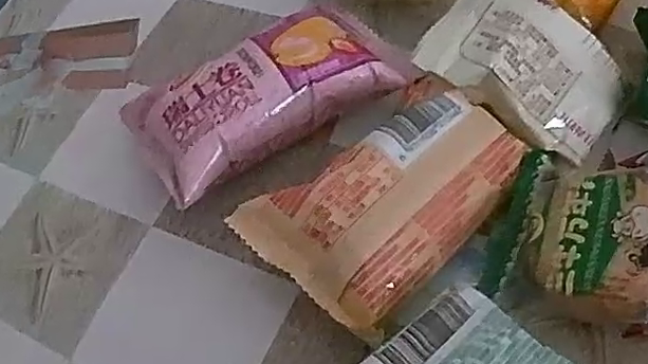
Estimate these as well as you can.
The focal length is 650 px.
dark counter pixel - not visible
glossy checked tablecloth (x, y) - (x=111, y=273)
pink pillow pack (x, y) - (x=257, y=92)
